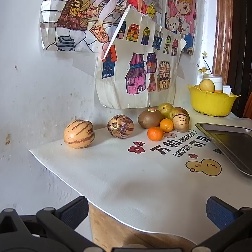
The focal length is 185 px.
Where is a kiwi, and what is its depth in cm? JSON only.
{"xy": [149, 118], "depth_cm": 43.3}
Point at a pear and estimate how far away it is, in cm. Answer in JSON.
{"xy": [165, 108], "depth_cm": 51.5}
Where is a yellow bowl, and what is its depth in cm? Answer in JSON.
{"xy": [211, 102], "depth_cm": 63.1}
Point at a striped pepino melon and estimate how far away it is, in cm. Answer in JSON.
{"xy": [79, 134], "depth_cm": 29.0}
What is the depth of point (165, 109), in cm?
51.6
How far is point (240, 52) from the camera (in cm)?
81.2
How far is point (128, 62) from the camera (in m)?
0.419
